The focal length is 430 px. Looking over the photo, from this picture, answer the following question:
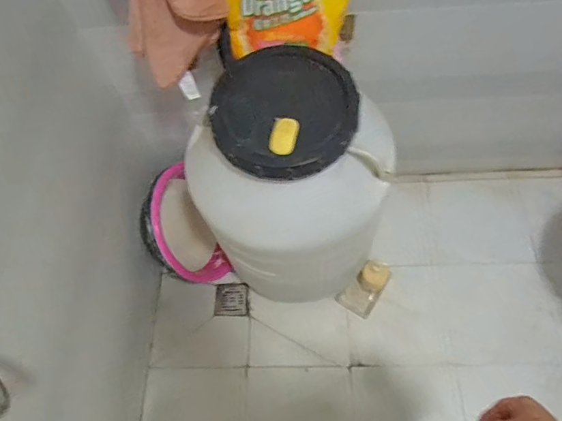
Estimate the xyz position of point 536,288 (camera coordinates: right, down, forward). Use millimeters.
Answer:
(769, 235, 1299)

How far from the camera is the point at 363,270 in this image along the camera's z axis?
127.9 cm

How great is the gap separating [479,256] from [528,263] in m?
0.144

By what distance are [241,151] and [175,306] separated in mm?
793

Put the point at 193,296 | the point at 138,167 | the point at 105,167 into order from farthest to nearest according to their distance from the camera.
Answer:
the point at 193,296 > the point at 138,167 > the point at 105,167

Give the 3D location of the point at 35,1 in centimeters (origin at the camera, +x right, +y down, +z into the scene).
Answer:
(-45.2, -38.5, 79.4)

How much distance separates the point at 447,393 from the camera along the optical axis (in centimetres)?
119.3

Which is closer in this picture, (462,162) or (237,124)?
(237,124)

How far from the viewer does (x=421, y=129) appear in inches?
67.28

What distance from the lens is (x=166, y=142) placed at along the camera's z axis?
1.258 metres

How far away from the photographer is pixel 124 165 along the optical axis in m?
1.159

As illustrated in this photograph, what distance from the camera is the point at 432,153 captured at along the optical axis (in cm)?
172.9

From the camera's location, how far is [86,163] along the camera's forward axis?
98.9cm

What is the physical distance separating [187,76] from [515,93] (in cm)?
115.3

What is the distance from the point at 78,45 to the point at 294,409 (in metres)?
1.068

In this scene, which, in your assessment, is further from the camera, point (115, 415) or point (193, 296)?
point (193, 296)

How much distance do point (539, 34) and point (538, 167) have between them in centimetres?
46.7

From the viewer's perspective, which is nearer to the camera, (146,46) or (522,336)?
(146,46)

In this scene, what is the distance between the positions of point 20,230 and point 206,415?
73.4cm

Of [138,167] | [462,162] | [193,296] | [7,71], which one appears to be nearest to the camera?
[7,71]

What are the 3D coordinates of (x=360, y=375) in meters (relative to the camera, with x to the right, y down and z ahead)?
(0.228, 0.474, 1.237)

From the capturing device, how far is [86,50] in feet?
3.115

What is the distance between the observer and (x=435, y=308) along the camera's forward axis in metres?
1.291
